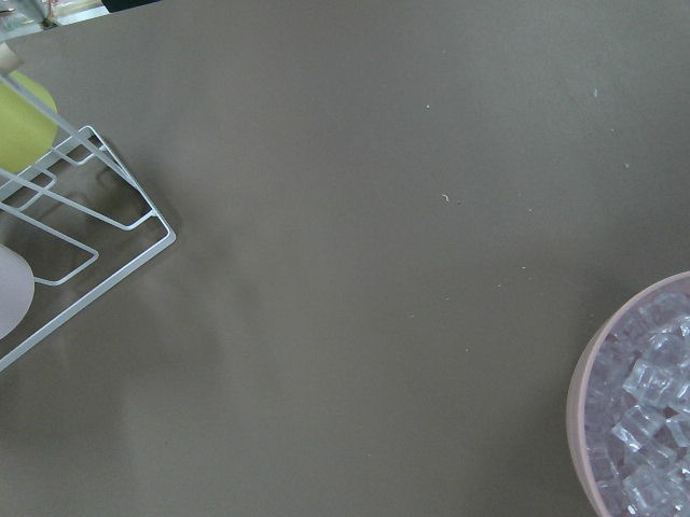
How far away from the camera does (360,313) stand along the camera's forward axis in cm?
40.0

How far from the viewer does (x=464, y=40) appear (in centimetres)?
45.5

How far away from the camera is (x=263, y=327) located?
401 mm

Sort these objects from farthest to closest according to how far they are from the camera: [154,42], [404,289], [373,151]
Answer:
[154,42]
[373,151]
[404,289]

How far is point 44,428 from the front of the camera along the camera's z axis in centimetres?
38.9

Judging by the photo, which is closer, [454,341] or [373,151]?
[454,341]

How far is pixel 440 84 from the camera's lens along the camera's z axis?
0.446 metres

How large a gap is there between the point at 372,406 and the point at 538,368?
130 millimetres

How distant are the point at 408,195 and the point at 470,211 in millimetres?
53

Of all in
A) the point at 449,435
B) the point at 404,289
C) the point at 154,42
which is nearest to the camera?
the point at 449,435

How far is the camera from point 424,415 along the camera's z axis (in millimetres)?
380

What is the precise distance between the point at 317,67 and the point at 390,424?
1.034 feet

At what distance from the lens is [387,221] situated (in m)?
0.418

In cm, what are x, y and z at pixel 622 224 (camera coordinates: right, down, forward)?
(22.6, -3.0, 40.9)

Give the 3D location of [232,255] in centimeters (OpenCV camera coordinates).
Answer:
(-9.4, -0.5, 41.6)

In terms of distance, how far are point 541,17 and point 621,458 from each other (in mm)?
375

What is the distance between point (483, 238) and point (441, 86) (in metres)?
0.144

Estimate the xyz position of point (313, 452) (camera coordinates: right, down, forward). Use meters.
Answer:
(-0.024, 0.144, 0.377)

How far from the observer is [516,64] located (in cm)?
44.7

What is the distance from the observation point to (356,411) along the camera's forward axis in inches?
15.06

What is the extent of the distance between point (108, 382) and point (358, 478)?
0.684ft

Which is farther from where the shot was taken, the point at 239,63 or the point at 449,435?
the point at 239,63

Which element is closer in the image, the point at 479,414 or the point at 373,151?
the point at 479,414
